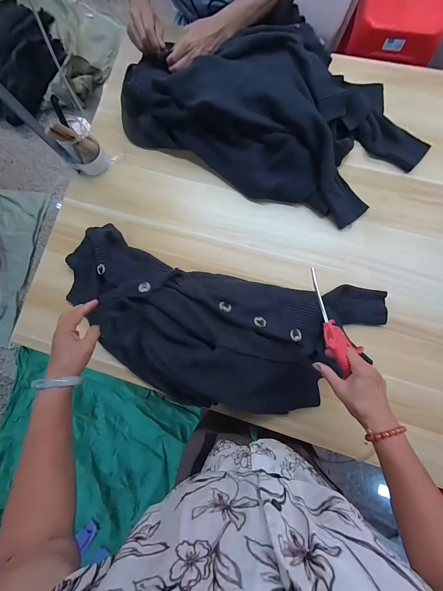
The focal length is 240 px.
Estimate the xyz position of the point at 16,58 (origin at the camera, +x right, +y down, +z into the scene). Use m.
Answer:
(-1.214, -1.402, 1.415)

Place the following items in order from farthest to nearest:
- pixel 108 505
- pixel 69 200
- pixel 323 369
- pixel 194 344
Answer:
pixel 108 505 > pixel 69 200 > pixel 194 344 > pixel 323 369

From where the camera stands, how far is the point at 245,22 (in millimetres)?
593

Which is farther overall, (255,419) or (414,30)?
(414,30)

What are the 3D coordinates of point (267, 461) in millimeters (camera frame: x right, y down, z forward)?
(79, 282, 405)

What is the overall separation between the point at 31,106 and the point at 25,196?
58.6cm

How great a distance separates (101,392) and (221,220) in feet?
3.757

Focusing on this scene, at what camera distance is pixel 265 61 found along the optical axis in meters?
0.520

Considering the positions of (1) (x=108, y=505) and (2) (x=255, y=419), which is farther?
(1) (x=108, y=505)

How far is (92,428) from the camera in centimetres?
125.0

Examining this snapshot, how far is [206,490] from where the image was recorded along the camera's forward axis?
0.956 ft

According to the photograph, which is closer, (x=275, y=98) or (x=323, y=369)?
(x=323, y=369)

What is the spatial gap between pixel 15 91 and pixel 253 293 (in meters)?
1.876

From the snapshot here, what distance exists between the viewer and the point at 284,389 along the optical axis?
523 mm

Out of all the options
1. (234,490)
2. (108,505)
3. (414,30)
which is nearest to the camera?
(234,490)

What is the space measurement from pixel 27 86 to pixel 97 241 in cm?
166.7

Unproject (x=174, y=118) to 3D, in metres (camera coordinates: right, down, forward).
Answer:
(-0.115, -0.434, 0.587)

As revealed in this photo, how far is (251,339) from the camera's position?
491 mm

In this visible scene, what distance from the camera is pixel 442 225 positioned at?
573mm

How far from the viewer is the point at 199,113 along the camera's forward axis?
1.814 feet

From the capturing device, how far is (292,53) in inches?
20.83

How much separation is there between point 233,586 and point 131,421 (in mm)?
1235

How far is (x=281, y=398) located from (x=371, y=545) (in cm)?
29.6
